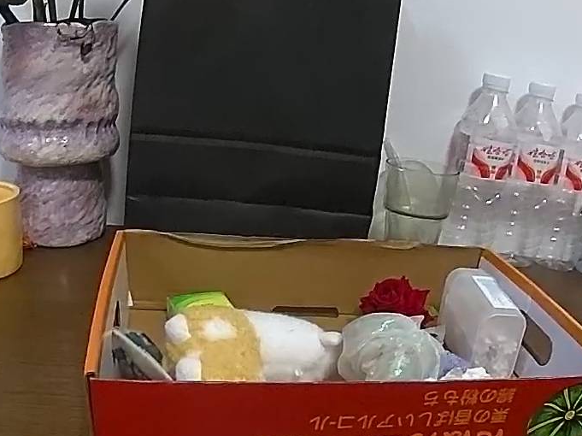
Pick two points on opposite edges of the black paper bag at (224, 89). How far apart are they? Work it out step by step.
Actual span ≈ 24.6 cm
Edge pixels: (135, 79), (386, 108)
Apparent span = √((386 - 135)² + (108 - 79)²) = 253 px
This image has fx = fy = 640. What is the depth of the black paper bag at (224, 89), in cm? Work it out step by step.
Distance from the camera = focal length · actual span / apparent span = 640 · 24.6 / 253 = 62.2 cm
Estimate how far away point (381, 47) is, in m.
0.580
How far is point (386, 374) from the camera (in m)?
0.390
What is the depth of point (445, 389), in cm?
34.4
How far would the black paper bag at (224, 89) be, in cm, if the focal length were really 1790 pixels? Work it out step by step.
Distance from the camera = focal length · actual span / apparent span = 1790 · 24.6 / 253 = 174.0 cm
